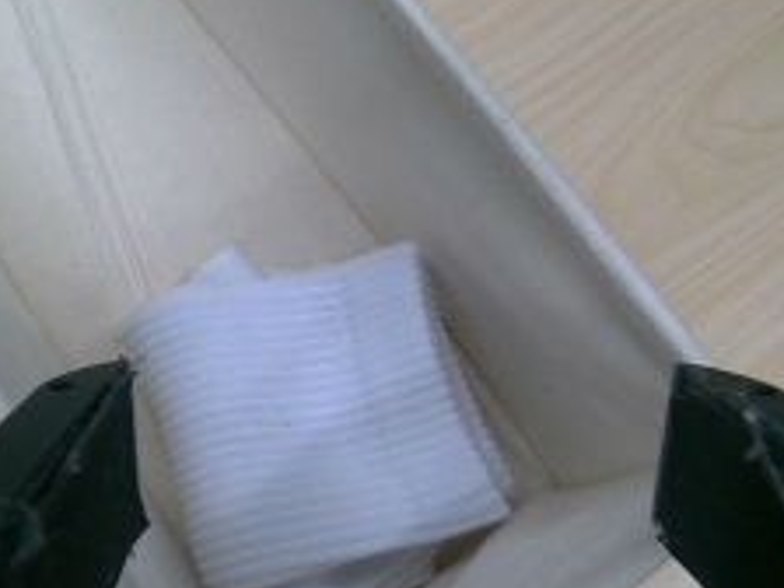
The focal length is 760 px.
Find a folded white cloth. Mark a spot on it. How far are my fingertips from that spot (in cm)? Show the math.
Where the fingertips would meet: at (397, 421), depth ≈ 11.4 cm
Folded white cloth: at (320, 432), depth ≈ 17.8 cm
Ahead = object depth - fingertip depth = 17.8 - 11.4 = 6.4 cm
Right of the fingertips ≈ -1.3 cm
Down from the fingertips ≈ 0.7 cm
Straight-line distance = √(ahead² + right² + down²) = √(6.4² + (-1.3)² + 0.7²) = 6.6 cm
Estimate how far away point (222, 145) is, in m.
0.242
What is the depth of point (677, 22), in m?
0.272
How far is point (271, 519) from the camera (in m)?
0.174
